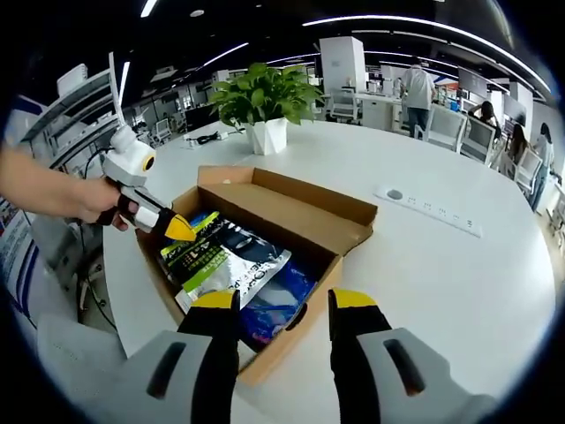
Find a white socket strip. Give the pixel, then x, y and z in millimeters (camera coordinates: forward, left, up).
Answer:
[429,211], at (319, -322, -5)

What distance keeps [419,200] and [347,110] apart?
9.630 feet

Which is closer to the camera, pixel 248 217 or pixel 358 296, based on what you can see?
pixel 358 296

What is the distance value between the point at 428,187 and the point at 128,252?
0.788 meters

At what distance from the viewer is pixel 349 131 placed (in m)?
0.799

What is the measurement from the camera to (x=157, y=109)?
4522 mm

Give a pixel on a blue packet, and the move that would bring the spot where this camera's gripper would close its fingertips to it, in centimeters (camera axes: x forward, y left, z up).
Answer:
[278, 306], offset (4.4, 1.7, -4.4)

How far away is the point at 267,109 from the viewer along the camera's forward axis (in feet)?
1.729

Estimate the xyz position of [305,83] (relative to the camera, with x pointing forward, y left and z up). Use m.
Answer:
(0.519, -0.072, 0.421)

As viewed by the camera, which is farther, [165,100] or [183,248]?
[165,100]

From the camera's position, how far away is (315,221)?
0.269 metres

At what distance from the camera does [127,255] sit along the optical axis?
0.322 m

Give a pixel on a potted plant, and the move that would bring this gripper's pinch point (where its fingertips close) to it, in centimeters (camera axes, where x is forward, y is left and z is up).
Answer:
(265,106), offset (38.8, 6.8, 37.5)

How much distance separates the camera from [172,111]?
4863 millimetres

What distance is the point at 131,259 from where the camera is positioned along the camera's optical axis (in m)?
0.313

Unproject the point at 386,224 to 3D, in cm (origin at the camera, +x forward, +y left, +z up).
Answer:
(31.4, -19.4, -3.0)

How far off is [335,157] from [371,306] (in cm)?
54.6

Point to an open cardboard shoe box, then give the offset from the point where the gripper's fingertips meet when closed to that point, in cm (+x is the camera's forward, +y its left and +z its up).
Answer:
(344,238), offset (9.3, -6.5, 1.8)

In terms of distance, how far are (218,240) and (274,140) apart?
0.470 metres

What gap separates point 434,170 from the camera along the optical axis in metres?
0.452

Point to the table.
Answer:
(459, 283)

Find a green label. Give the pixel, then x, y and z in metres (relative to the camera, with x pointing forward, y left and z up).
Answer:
(225,256), at (0.221, 0.073, -0.060)

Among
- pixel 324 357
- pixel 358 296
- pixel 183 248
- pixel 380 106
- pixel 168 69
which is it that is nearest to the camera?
pixel 358 296
